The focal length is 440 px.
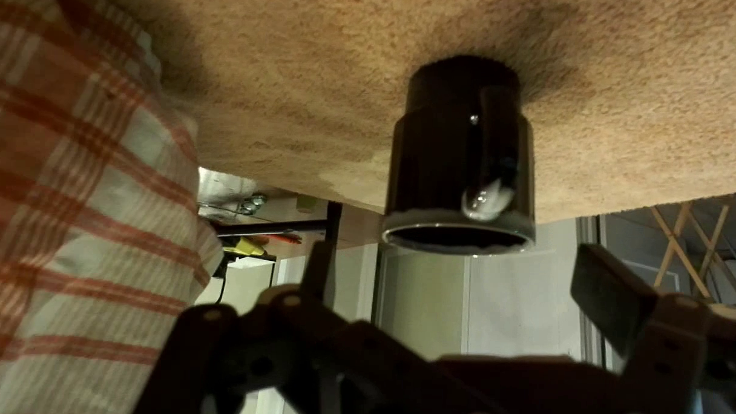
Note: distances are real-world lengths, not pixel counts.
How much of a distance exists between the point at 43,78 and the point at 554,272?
8.429 ft

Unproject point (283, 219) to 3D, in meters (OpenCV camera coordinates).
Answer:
(-0.103, 0.015, 0.540)

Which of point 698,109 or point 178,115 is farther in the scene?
point 698,109

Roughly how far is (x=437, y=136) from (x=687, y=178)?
0.232 metres

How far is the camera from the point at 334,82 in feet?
0.791

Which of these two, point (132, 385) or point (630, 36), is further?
point (132, 385)

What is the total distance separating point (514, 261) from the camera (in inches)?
104.84

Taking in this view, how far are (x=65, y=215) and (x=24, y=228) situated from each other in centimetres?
1.4

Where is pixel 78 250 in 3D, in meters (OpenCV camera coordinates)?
(-0.117, 0.018, 0.179)

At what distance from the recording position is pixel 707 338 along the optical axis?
105 millimetres

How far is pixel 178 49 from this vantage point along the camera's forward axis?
22.4 centimetres

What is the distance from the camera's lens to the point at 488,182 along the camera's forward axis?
0.539ft

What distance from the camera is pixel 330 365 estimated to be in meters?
0.091

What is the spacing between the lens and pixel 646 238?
258.5 centimetres

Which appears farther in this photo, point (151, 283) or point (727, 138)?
point (727, 138)

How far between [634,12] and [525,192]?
8.0 centimetres

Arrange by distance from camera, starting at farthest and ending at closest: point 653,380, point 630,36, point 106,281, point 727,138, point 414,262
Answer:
1. point 414,262
2. point 727,138
3. point 106,281
4. point 630,36
5. point 653,380

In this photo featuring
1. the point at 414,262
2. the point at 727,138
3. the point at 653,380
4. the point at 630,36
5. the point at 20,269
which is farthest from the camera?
the point at 414,262

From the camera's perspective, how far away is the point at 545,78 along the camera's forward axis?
22.0 cm

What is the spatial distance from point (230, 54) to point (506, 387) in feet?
0.666

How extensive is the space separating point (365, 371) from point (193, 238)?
203 millimetres

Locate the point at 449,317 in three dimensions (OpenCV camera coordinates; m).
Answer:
(0.557, 0.757, 3.032)

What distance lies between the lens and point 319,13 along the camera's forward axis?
0.190 metres
